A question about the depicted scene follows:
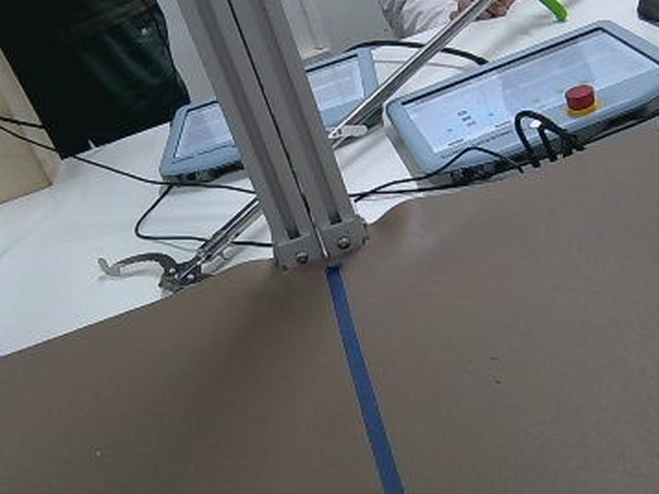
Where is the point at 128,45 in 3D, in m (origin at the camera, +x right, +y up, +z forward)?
(-0.358, 0.361, 1.540)

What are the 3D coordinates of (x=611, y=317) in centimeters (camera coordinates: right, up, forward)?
(16.5, -4.2, 49.0)

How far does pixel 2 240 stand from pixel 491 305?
0.801 m

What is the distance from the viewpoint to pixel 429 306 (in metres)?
0.553

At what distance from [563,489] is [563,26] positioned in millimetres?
889

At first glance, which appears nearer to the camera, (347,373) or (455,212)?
(347,373)

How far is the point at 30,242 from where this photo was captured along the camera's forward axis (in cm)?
110.2

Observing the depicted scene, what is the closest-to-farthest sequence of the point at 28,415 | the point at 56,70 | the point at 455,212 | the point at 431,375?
the point at 431,375
the point at 28,415
the point at 455,212
the point at 56,70

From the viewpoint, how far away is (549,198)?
0.617 meters

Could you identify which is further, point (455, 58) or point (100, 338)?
point (455, 58)

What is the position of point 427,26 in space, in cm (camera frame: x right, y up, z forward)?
(17.8, 40.1, 154.3)

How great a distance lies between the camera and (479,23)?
4.163 feet

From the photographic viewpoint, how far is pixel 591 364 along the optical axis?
1.526 ft

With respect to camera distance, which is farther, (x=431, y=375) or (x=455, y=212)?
(x=455, y=212)

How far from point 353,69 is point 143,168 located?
12.67 inches

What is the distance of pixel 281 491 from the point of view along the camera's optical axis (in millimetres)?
461

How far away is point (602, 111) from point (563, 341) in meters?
0.438

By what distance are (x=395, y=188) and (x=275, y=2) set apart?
1.310ft

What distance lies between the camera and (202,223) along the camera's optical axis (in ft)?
3.253

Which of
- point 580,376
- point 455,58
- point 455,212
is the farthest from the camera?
point 455,58

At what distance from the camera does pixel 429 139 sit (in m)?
0.930

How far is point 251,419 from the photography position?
0.517m

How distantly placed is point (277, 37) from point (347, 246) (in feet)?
0.536
